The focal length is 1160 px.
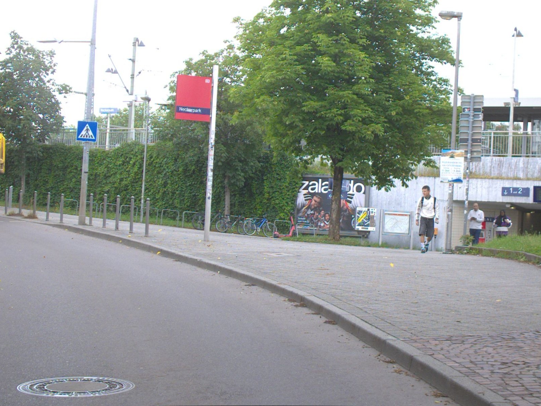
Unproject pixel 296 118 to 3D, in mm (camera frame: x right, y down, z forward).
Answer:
(797, -2592, 36027)

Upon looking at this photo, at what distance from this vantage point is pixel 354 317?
1246cm

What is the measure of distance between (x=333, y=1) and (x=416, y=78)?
371 centimetres

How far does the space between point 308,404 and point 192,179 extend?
5097cm

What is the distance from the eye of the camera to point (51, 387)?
8.59 meters

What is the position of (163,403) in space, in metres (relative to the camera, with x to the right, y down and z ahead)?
(-0.74, 1.37, 7.99)

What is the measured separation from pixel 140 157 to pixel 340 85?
86.0 ft

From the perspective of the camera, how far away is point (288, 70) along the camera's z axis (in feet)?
119

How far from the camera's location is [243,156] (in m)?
54.8

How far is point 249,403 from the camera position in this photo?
26.5 feet

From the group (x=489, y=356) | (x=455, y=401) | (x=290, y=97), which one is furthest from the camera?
(x=290, y=97)

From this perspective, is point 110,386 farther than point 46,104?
No

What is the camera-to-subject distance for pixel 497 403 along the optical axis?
7693mm

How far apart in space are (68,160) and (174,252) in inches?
1616

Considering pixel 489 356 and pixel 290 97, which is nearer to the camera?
pixel 489 356

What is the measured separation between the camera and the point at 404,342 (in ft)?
34.7

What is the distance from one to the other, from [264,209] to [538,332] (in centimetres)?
4547

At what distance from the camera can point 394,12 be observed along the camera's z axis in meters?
39.6

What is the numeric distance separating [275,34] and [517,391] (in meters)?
29.9

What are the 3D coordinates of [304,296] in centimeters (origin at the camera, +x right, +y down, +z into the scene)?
(42, 117, 1464)

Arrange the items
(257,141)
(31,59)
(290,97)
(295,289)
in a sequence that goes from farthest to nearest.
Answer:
(31,59) → (257,141) → (290,97) → (295,289)

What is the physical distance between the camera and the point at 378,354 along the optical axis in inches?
415

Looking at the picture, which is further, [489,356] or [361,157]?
[361,157]
